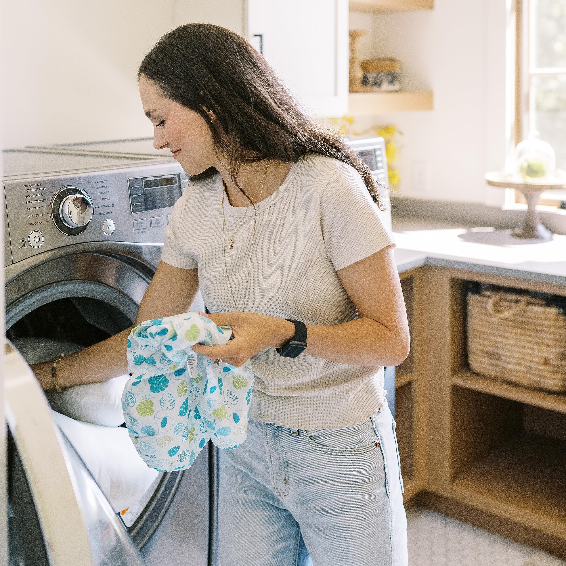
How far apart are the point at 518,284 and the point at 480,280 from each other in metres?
0.11

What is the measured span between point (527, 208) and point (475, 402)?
2.28ft

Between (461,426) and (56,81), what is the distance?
1612mm

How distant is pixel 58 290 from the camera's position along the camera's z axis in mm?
1049

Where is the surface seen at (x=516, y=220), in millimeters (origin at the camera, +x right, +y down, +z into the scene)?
(859, -231, 2414)

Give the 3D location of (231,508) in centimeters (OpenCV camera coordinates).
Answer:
(-9, 39, 115)

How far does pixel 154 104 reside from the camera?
98 centimetres

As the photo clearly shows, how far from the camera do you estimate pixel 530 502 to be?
6.59 ft

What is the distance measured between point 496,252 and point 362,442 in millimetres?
1143

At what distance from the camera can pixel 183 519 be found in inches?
52.6

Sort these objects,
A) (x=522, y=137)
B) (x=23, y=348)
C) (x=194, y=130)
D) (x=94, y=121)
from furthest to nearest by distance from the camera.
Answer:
(x=522, y=137), (x=94, y=121), (x=23, y=348), (x=194, y=130)

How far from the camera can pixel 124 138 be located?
193cm

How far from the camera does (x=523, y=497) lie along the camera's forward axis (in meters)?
2.04

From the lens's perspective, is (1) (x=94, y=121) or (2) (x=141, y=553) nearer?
(2) (x=141, y=553)

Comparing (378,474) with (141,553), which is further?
(141,553)

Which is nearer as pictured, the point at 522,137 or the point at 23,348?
the point at 23,348

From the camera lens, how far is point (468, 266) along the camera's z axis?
192 cm

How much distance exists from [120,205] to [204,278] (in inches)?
7.7

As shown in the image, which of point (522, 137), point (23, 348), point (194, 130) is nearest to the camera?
point (194, 130)

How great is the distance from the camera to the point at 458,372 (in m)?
2.10

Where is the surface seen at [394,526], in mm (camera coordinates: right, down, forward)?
(179, 392, 1055)

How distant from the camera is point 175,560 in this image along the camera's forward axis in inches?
52.6

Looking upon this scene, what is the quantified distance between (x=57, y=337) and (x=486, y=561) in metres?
1.44
